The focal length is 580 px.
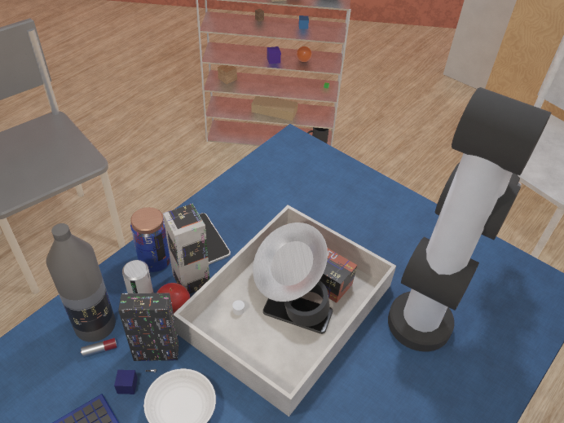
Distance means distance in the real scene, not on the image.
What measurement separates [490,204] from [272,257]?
19.92 inches

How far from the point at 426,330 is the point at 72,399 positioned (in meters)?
0.735

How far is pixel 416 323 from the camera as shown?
1.219 m

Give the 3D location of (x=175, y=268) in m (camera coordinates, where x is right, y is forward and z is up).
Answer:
(-0.235, 1.278, -0.126)

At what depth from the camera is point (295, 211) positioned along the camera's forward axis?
1.400 meters

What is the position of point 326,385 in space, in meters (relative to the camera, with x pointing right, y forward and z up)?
(0.090, 1.175, -0.353)

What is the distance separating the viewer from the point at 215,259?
1374 mm

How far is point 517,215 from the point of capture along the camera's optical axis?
8.677 feet

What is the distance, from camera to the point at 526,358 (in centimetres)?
123.8

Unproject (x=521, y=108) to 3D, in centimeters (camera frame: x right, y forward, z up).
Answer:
(36.2, 89.2, 15.5)

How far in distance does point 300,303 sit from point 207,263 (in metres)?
0.225

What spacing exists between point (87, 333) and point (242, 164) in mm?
643

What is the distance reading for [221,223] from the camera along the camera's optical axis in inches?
57.61

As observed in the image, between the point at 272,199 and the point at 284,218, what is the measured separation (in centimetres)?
12.5

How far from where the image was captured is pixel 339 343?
3.908 feet

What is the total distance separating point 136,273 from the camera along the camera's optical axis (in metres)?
1.181

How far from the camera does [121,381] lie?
1123 millimetres

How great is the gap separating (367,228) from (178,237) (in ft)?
1.722
